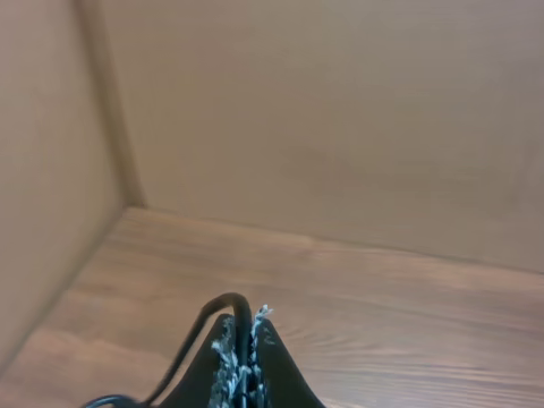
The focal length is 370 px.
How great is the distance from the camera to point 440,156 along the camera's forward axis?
0.72m

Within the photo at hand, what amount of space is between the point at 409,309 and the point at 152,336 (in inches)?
20.17

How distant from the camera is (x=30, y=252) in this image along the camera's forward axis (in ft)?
2.25

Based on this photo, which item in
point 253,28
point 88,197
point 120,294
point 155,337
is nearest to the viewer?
point 253,28

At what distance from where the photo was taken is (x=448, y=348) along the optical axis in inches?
27.29

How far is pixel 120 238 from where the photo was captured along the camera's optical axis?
2.931 feet

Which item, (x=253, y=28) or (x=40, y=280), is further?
(x=40, y=280)

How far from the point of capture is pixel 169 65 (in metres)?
0.72

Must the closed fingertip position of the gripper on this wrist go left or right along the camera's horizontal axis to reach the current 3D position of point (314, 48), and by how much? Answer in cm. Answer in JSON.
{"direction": "right", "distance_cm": 7.9}

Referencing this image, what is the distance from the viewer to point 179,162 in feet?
2.84

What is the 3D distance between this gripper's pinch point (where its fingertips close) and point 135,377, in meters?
0.65

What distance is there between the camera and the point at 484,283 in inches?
31.89

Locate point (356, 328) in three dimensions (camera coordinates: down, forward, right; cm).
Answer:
(24.0, 72.1, 16.2)

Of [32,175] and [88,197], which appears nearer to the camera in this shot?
[32,175]

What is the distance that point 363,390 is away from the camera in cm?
63.0

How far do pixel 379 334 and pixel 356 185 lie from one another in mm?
303

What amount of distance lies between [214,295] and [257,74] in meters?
0.45

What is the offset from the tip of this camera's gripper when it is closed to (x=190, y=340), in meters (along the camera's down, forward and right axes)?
(0.217, 0.572, -0.143)

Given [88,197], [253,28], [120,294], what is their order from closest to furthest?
[253,28] → [120,294] → [88,197]

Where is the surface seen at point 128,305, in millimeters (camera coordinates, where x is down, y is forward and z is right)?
(211, 748, -299)

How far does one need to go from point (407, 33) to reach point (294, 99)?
218 millimetres

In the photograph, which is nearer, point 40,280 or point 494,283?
point 40,280

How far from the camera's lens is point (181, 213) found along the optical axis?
968mm

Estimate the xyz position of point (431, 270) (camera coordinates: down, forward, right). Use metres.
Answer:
(0.147, 0.835, 0.351)

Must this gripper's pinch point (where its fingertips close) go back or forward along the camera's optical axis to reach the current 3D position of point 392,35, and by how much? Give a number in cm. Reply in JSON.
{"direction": "forward", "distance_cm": 50.8}

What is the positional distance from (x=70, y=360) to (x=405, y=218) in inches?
28.79

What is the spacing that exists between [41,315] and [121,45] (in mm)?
573
